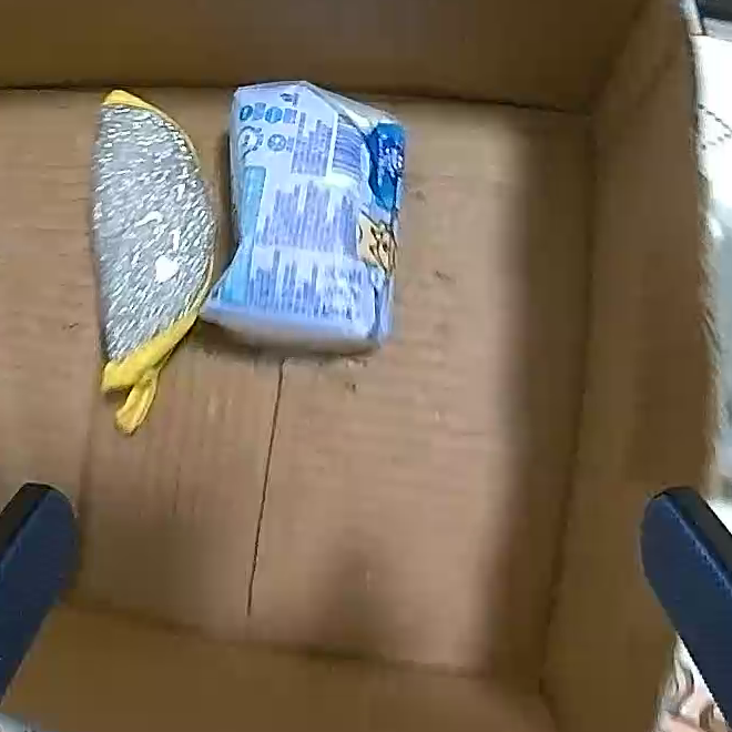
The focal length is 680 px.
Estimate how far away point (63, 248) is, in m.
0.29
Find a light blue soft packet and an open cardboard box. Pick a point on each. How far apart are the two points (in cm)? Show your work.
Light blue soft packet: pixel (311, 219), depth ≈ 24.1 cm
Open cardboard box: pixel (250, 718), depth ≈ 18.5 cm
Difference across the image ≈ 16.3 cm
Depth difference = 24.1 − 18.5 = 5.6 cm
Straight-line distance = √(difference across the image² + depth difference²) = √(16.3² + 5.6²) = 17.2 cm
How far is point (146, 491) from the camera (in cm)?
26.9
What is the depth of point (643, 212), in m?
0.21
